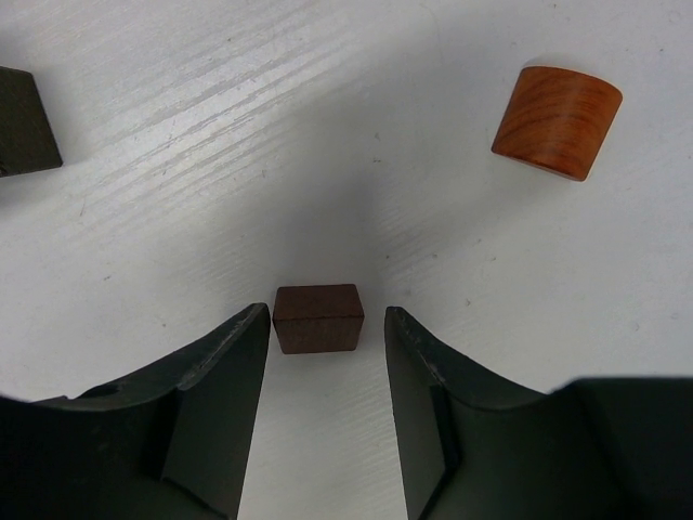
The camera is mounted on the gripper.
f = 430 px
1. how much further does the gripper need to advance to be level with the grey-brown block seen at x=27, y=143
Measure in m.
About 0.026 m.
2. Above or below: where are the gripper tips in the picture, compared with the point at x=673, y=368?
Above.
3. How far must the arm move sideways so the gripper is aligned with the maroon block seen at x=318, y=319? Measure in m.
0.002 m left.
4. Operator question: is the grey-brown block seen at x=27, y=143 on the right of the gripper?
No.
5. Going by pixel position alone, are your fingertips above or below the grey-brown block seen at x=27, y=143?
Below.
